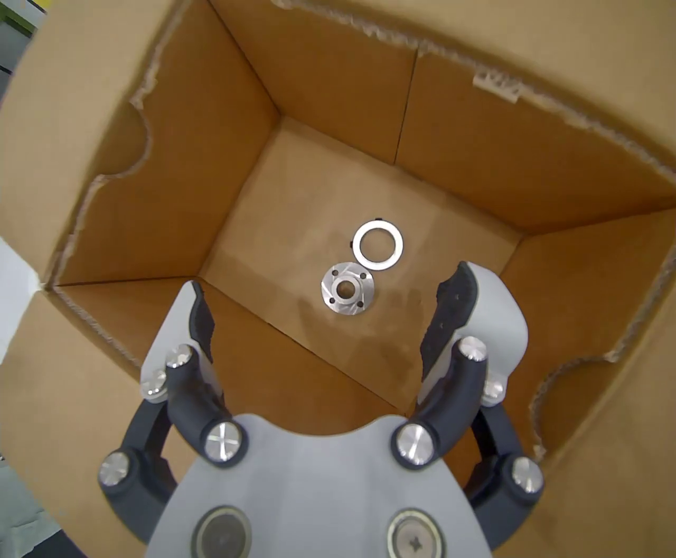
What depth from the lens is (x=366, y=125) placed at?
0.703ft

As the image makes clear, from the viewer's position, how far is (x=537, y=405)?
0.410 ft

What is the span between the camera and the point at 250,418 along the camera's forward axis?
0.200 feet

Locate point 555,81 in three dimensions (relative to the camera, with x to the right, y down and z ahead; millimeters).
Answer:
(101, -83, 98)

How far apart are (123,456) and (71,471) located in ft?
0.505

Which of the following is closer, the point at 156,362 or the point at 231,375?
the point at 156,362

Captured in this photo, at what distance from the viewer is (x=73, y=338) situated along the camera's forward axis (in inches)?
6.04

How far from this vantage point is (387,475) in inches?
2.05

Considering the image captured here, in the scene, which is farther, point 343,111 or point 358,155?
point 358,155

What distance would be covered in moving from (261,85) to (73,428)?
30.7 centimetres

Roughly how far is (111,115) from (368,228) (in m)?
0.218

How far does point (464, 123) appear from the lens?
14.6cm

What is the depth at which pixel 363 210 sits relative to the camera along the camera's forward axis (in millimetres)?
271

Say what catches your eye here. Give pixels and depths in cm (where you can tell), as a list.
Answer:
- flat ring (378, 247)
- box (339, 79): 17.1 cm
- flanged disc (347, 288): 27.1 cm

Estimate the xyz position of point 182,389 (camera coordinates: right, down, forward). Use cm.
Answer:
(-4.1, 3.4, 7.0)

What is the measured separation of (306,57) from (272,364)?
0.238 m

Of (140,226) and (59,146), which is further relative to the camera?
(140,226)

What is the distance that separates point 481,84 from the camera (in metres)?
0.113
